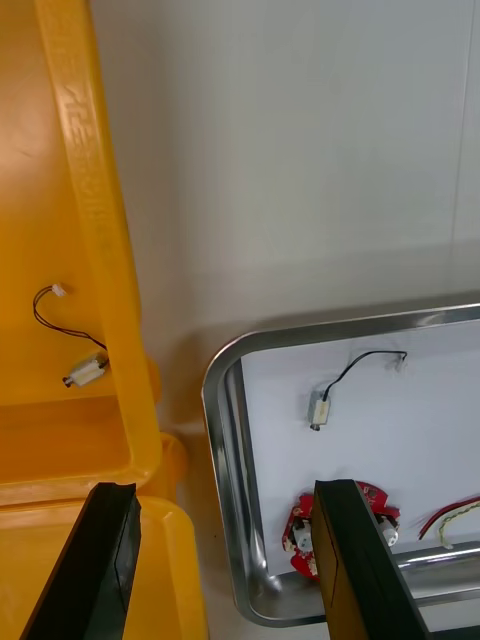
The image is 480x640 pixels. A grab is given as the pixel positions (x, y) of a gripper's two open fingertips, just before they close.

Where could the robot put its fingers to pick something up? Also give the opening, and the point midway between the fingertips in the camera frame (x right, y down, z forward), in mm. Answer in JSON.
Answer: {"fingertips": [[293, 403], [339, 408]], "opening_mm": 33, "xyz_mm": [59, 65, 268]}

